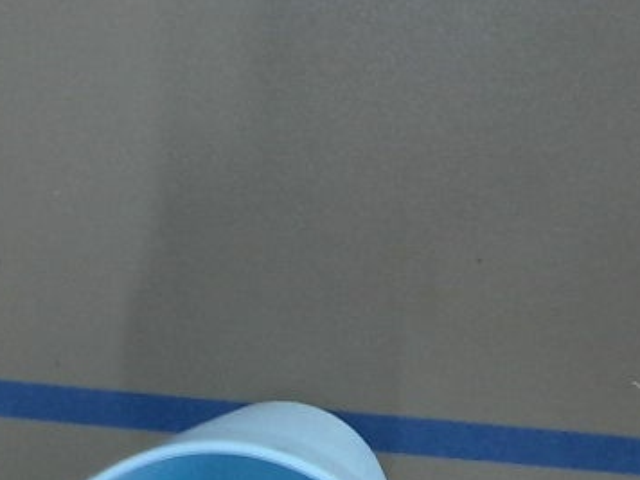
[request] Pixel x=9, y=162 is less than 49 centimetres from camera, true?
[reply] yes
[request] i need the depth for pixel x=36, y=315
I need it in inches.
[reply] 9.1 inches
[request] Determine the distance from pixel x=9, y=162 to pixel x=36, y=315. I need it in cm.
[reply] 4.3 centimetres
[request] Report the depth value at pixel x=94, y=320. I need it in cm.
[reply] 23.0 centimetres
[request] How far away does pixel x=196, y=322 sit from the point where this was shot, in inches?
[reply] 9.0 inches
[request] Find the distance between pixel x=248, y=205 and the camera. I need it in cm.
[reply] 22.7 centimetres
